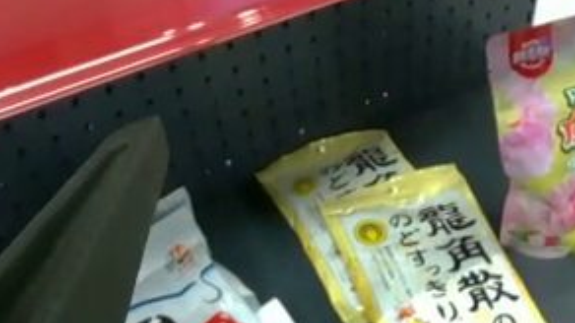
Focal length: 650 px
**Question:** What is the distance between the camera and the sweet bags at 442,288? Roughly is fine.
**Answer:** About 49 centimetres.

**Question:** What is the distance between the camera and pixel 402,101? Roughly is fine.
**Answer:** About 66 centimetres.

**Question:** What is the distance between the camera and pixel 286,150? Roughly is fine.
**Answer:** About 63 centimetres.

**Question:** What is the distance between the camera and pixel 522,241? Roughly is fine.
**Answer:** About 53 centimetres.

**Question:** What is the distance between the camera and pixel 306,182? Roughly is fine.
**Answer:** About 60 centimetres.

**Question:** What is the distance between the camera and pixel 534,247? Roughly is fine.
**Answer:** About 53 centimetres.

